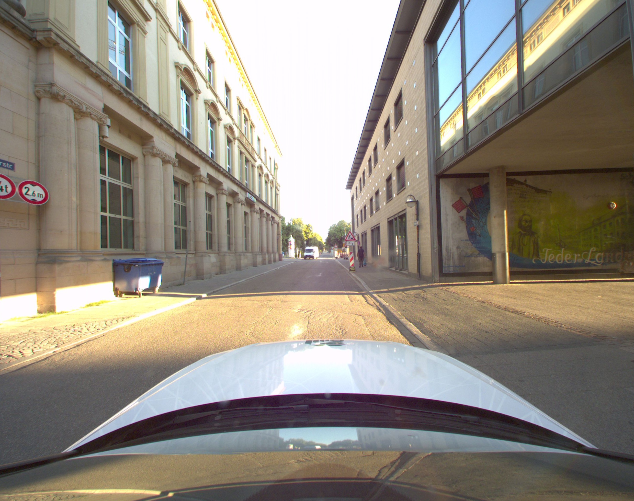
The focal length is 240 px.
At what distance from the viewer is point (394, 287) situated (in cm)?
917

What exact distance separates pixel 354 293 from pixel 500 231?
18.7 ft

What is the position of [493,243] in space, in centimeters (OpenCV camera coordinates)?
(632, -21, 869)

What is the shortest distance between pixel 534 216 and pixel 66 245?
15585 mm

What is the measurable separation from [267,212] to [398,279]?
21.8 meters

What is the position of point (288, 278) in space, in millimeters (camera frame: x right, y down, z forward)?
(-1969, 1689, 14089)

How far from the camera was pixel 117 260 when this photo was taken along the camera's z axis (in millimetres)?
8368

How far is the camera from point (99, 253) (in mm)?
7370

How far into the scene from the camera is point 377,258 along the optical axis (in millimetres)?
19638

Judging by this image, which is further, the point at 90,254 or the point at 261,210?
the point at 261,210

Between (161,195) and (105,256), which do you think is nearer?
(105,256)

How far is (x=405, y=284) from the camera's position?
31.0ft

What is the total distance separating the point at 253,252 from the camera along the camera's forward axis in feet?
79.2

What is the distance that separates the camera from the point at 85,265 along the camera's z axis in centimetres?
692

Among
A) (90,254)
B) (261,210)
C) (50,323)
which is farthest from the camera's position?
(261,210)

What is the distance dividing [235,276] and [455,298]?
1261cm

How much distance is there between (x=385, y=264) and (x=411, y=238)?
573 centimetres

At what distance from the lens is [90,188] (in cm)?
724

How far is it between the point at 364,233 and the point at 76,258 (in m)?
22.3

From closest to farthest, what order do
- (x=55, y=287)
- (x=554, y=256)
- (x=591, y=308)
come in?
(x=591, y=308), (x=55, y=287), (x=554, y=256)

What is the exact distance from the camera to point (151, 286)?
874 cm

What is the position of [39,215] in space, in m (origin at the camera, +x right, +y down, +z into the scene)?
(-7.42, -0.86, 6.25)
